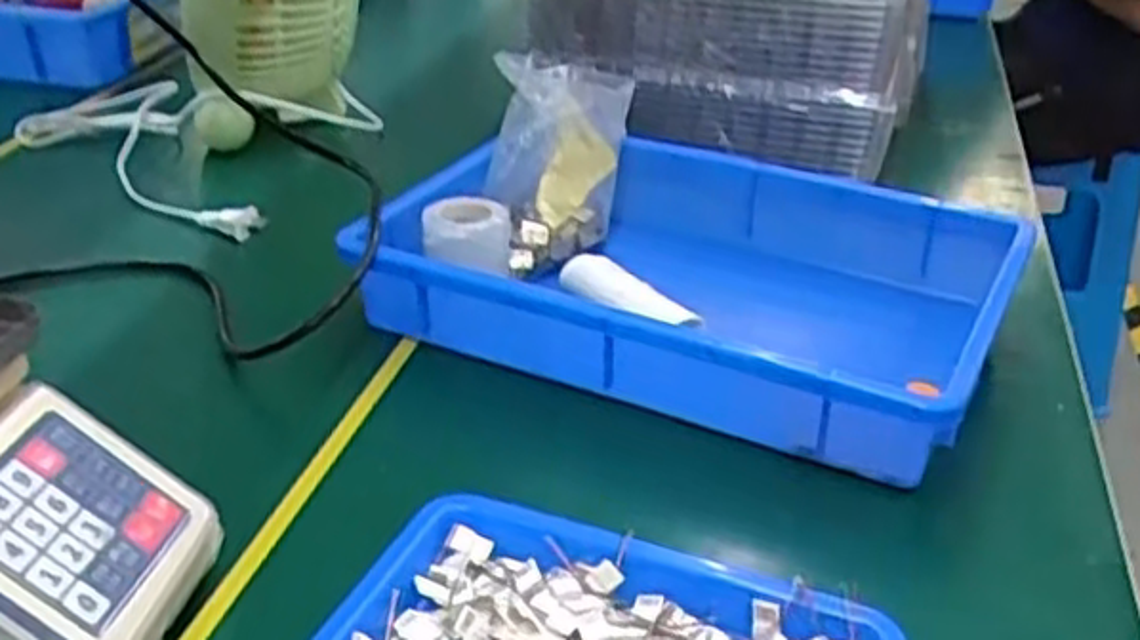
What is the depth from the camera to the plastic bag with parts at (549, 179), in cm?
77.3
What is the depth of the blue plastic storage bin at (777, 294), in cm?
71.9
